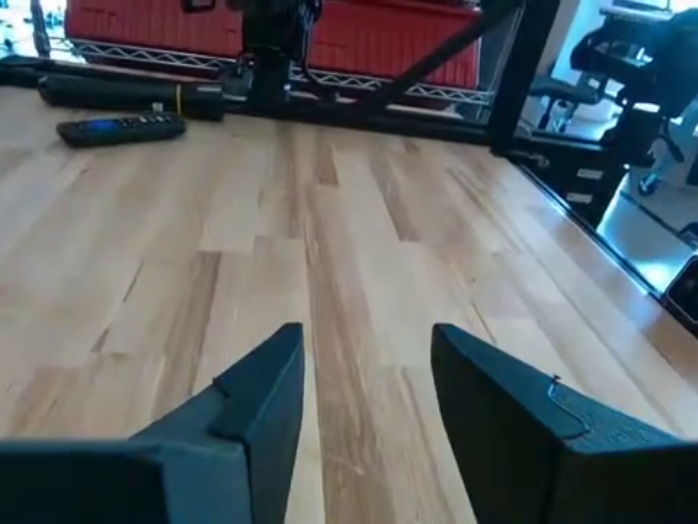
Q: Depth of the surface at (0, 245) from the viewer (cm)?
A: 29.9
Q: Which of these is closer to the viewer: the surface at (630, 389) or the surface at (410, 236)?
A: surface at (630, 389)
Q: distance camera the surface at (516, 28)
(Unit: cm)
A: 70.3
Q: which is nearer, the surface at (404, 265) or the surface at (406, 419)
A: surface at (406, 419)
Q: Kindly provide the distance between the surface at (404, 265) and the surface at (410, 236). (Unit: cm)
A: 5.4
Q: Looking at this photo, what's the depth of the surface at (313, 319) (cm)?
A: 30.0
